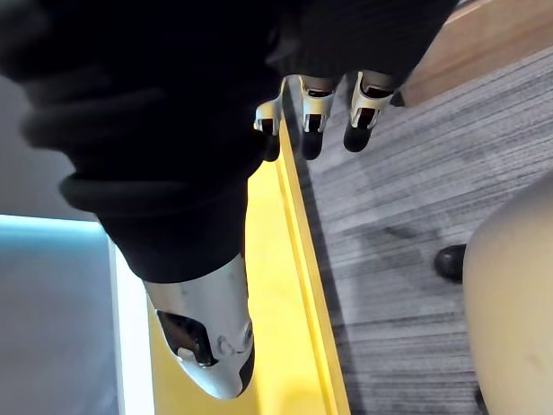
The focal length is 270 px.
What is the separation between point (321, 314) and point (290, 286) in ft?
0.305

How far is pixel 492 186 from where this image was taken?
0.511 metres

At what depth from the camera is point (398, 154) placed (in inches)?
23.92

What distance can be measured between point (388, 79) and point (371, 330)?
22.64 inches

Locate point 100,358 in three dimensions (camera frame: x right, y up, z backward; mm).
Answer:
(-565, -487, -843)

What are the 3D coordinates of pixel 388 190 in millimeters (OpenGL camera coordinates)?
(246, 37, -606)

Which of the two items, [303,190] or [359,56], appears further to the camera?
[303,190]

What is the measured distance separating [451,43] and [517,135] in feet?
0.718

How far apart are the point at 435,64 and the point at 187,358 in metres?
0.573

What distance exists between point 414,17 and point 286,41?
30 mm

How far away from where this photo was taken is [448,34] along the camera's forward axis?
418 mm

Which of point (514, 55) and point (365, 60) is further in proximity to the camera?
point (514, 55)

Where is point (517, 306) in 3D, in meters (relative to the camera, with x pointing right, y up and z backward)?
(0.129, -0.053, -0.145)

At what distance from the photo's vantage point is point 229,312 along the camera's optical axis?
0.077 meters

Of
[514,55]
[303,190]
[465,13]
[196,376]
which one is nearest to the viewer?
[196,376]

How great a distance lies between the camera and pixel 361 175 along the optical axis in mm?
642

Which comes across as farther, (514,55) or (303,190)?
(303,190)

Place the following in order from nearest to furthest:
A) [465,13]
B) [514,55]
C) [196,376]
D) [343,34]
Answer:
[343,34] → [196,376] → [465,13] → [514,55]

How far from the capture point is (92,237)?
0.942m

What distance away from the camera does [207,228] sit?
0.061 meters

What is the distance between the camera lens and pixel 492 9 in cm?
39.0

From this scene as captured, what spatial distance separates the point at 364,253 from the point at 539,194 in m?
0.472

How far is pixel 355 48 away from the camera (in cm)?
6.6
